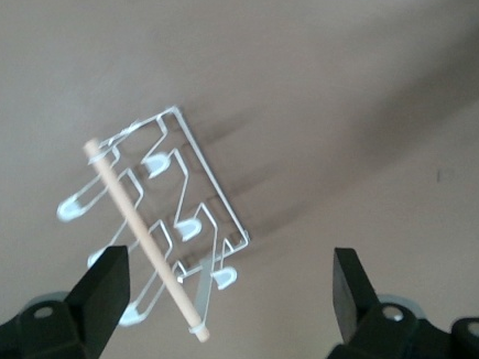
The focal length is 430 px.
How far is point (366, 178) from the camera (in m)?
0.628
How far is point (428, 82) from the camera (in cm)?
61.0
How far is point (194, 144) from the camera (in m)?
0.606
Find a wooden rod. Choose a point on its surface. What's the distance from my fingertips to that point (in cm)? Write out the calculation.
Where the fingertips would meet: pixel (229, 279), depth ≈ 16.4 cm
Wooden rod: pixel (119, 196), depth ≈ 43.8 cm
Forward = object depth - fingertip depth = 43.8 - 16.4 = 27.4 cm
Right of the fingertips ≈ -13.1 cm
Down from the fingertips ≈ 1.8 cm
Distance = √(forward² + right² + down²) = √(27.4² + (-13.1)² + 1.8²) = 30.4 cm
